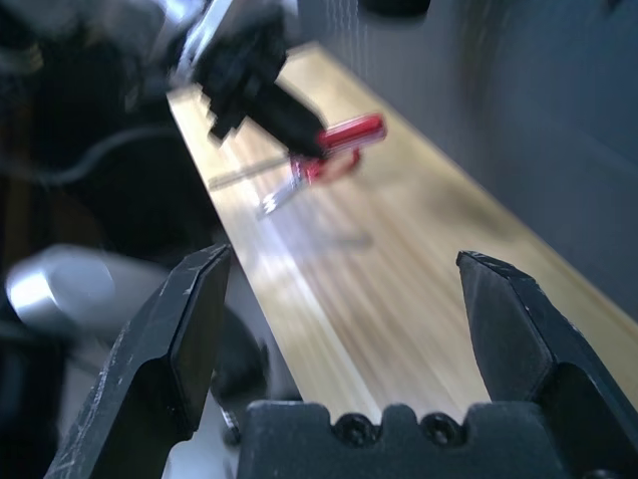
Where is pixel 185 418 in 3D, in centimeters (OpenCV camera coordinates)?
(-2.9, 3.9, 8.5)

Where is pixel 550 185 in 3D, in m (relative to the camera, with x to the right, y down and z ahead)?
(0.218, -0.051, 0.377)

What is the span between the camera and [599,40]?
28.3 cm

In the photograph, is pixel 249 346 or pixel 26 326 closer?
pixel 26 326

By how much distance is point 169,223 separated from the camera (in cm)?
113.7

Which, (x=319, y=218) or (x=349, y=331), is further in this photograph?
(x=319, y=218)

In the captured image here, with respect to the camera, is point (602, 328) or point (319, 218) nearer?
point (602, 328)

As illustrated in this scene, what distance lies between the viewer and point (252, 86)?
11.78 inches

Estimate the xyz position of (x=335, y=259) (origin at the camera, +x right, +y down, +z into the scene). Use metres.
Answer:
(0.018, 0.022, 0.431)

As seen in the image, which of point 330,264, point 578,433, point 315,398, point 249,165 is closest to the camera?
point 578,433

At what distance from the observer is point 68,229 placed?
1417 mm

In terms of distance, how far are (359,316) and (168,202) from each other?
2.765 ft

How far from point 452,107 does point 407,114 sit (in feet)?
0.341

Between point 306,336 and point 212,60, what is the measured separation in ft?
0.820

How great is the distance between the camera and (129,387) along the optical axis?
0.228ft

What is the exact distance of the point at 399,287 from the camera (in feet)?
1.318

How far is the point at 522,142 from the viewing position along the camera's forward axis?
38.6cm

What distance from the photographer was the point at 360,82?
644 millimetres

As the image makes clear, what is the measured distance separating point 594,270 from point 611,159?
0.369ft

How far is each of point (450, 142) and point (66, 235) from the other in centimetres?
140.5

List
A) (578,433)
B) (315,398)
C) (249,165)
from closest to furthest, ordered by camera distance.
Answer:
(578,433), (315,398), (249,165)

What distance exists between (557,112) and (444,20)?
0.160 meters

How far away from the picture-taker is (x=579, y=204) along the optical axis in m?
0.355
